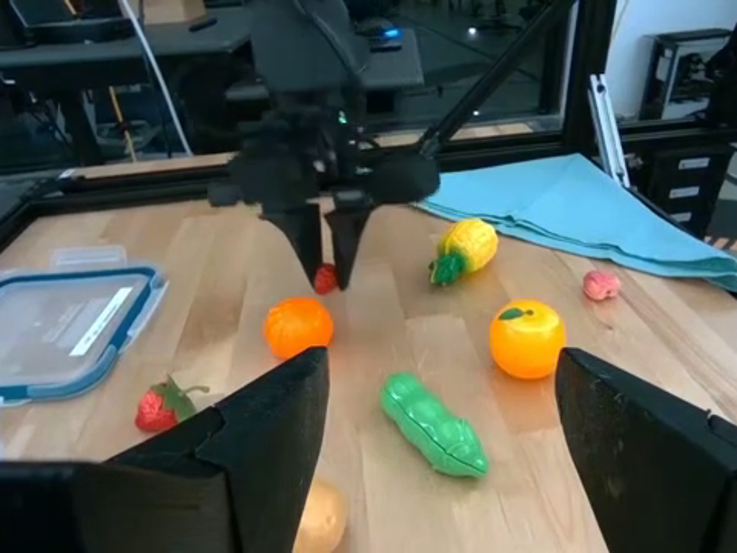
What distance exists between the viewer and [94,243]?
0.580 meters

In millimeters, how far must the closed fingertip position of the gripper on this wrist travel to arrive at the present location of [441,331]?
296

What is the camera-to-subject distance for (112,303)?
46.0 cm

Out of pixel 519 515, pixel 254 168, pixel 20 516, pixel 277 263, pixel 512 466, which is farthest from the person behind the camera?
pixel 277 263

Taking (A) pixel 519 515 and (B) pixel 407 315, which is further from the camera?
(B) pixel 407 315

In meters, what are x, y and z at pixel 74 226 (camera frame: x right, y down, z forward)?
(-0.355, -0.060, 0.619)

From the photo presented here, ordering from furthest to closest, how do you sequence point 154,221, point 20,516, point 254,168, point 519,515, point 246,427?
point 154,221, point 254,168, point 519,515, point 246,427, point 20,516

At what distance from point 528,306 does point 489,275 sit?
0.401 feet

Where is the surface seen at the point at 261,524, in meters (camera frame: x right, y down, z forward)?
(-0.015, 0.035, 0.070)

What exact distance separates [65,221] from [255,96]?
40.4cm

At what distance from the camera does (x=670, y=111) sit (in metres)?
3.112

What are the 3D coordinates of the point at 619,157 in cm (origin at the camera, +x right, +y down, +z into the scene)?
(31.1, -14.7, 59.7)

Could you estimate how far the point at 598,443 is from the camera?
0.270ft

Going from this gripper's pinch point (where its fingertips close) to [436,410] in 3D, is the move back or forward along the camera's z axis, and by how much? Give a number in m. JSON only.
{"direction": "forward", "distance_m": 0.188}

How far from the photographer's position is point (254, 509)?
6.7 cm

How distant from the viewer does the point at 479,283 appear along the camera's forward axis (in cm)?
45.0

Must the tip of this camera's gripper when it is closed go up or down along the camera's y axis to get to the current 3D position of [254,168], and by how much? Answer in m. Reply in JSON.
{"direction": "up", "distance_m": 0.092}

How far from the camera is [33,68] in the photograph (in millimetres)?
918

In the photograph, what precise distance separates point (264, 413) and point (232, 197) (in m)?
0.361

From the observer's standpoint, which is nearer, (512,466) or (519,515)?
(519,515)

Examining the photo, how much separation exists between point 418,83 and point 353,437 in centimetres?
72.8

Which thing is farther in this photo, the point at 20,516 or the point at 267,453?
the point at 267,453

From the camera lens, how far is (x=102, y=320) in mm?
439

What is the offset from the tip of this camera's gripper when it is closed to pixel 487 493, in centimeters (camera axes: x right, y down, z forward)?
(5.2, 10.4, 16.9)

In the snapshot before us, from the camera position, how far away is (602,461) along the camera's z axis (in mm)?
81

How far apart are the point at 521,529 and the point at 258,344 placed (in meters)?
0.239
